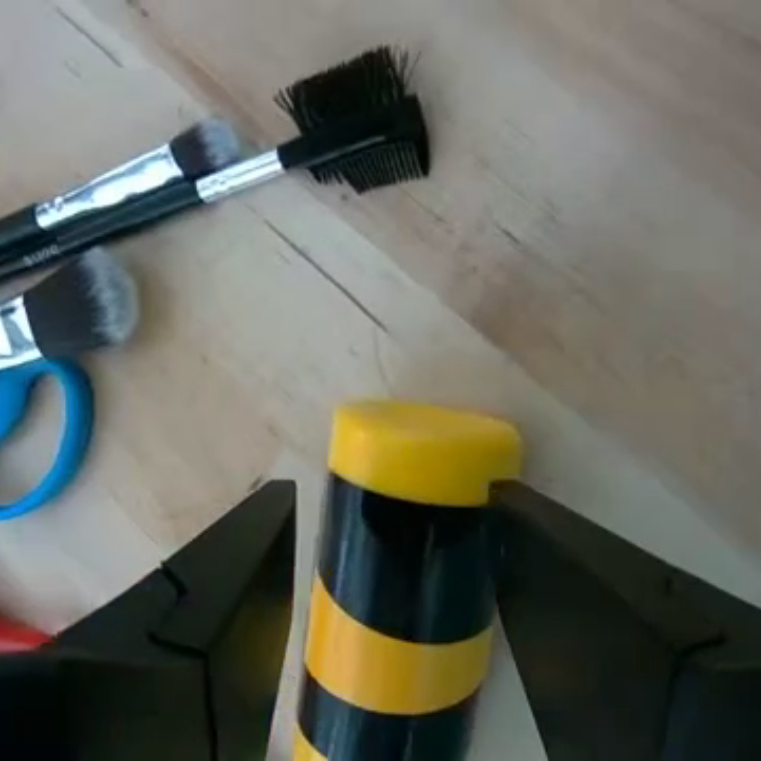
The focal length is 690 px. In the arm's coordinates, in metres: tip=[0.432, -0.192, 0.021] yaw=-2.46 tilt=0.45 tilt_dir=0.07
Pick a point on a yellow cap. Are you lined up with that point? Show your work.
Yellow cap: at (417, 457)
Going straight down, the gripper lands at: (397, 506)
Offset right in the image: about 0.003 m
Offset up in the image: about 0.008 m
Image right, in the arm's axes = (cos(yaw), sin(yaw)) = (cos(-2.46), sin(-2.46)) = (-0.777, -0.630)
Image up, in the arm's axes = (-sin(yaw), cos(yaw)) = (0.630, -0.777)
Move = offset right * image right + offset up * image up = 0.003 * (-0.777, -0.630) + 0.008 * (0.630, -0.777) = (0.003, -0.008) m
Goal = tip + move = (0.432, -0.192) + (0.003, -0.008) = (0.435, -0.200) m
Distance to move = sqrt(0.003^2 + (-0.008)^2) = 0.009 m
Lined up (within 0.02 m)? 0.009 < 0.02, so yes
